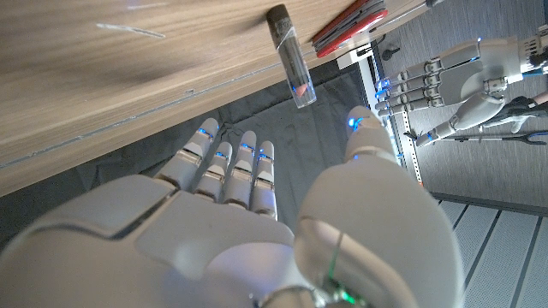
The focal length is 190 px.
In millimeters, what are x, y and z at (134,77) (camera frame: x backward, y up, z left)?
(-160, 63, 114)

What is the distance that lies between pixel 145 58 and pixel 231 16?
0.069m

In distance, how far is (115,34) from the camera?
10.3 centimetres

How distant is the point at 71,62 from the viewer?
0.109 m

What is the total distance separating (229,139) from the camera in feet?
2.253

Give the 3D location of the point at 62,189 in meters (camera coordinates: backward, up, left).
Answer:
(-0.491, -0.074, 0.536)

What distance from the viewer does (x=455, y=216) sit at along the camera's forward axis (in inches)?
65.06

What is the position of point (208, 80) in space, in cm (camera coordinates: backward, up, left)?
(-26.6, 10.1, 8.7)

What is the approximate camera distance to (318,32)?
11.27 inches

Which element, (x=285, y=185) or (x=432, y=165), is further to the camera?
(x=432, y=165)

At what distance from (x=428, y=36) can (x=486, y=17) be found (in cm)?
29.8

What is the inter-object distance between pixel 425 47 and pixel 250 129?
66.48 inches

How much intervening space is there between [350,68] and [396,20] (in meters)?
0.468

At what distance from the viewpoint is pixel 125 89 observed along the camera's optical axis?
173 millimetres

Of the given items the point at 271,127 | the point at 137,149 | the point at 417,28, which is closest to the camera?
the point at 137,149

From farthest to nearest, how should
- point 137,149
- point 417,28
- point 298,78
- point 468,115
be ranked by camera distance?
point 417,28 → point 137,149 → point 468,115 → point 298,78

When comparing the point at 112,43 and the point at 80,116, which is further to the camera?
the point at 80,116

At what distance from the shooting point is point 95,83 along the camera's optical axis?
14.1 cm

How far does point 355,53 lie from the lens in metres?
0.769

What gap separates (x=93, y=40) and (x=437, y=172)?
241.8 centimetres

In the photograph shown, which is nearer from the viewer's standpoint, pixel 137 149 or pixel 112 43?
pixel 112 43

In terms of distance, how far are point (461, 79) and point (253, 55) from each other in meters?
0.350

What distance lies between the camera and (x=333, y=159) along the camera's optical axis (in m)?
0.950
